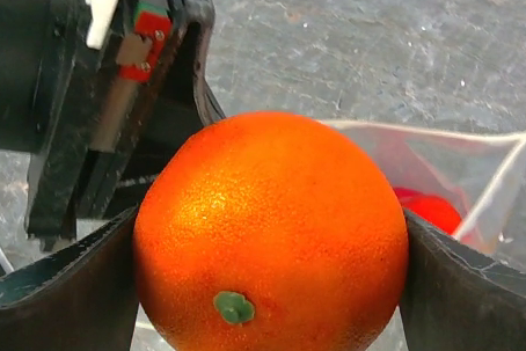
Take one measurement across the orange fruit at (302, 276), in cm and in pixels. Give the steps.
True size ~ 7.1 cm
Endpoints: (165, 167), (377, 336)
Apparent size = sqrt((377 - 165)**2 + (336 - 167)**2) = 271 px
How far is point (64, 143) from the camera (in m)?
0.124
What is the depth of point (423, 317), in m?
0.115
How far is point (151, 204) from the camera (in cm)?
11.8
